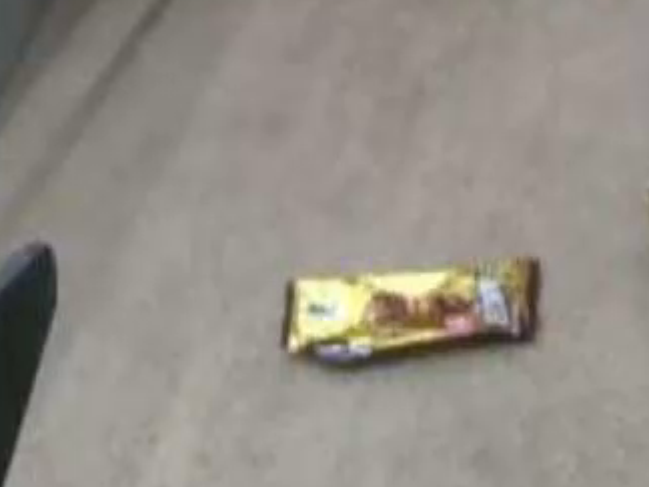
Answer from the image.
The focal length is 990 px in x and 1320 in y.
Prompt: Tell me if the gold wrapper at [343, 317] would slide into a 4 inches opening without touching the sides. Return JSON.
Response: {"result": true}

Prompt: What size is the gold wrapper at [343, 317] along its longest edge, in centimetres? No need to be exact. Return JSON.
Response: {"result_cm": 20}

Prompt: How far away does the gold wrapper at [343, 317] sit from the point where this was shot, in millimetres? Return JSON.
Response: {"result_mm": 788}

